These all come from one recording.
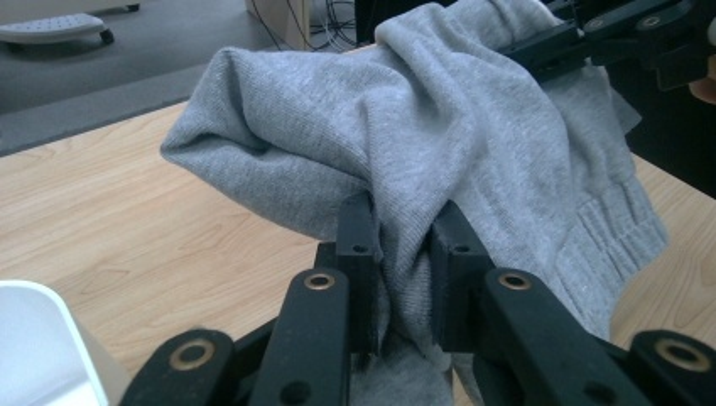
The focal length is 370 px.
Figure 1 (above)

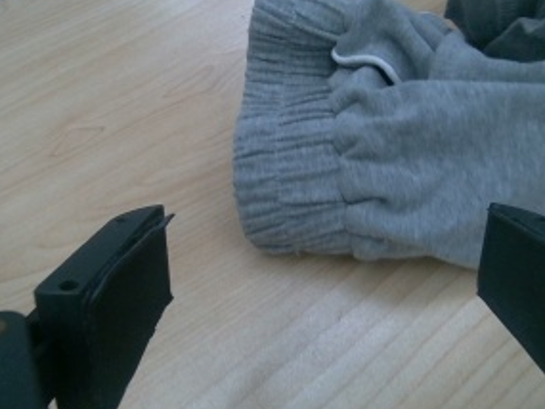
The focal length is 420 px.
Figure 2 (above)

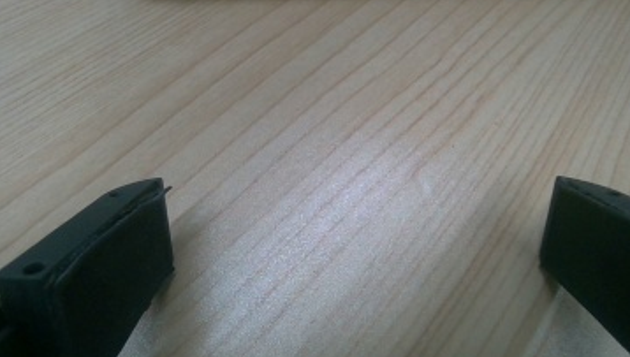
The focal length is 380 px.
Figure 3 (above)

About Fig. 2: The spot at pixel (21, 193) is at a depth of 21.2 cm.
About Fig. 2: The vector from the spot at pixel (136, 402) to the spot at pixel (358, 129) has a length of 12.9 cm.
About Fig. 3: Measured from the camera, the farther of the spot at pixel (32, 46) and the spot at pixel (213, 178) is the spot at pixel (32, 46).
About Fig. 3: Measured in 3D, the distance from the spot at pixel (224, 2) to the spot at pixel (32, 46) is 6.7 cm.
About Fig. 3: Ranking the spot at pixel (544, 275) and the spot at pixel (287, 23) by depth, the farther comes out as the spot at pixel (287, 23).
